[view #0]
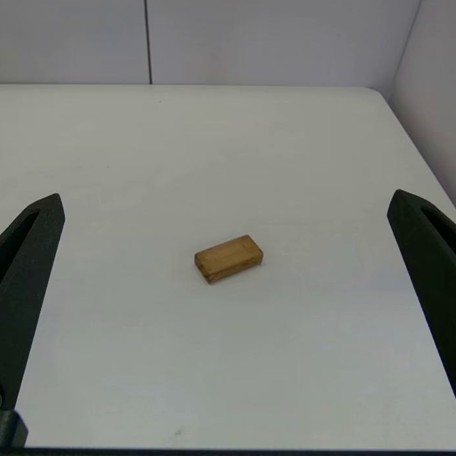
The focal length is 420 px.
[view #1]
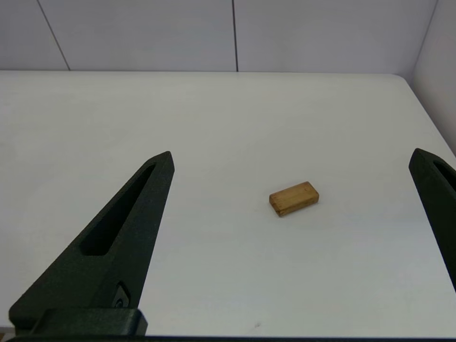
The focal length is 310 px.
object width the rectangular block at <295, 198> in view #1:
3.3cm
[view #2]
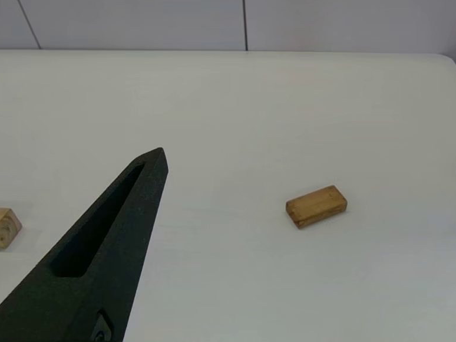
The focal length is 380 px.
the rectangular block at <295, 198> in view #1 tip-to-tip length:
6.3cm
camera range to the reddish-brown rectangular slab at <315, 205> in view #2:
40.2cm
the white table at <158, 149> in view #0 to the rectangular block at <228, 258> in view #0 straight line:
24.1cm
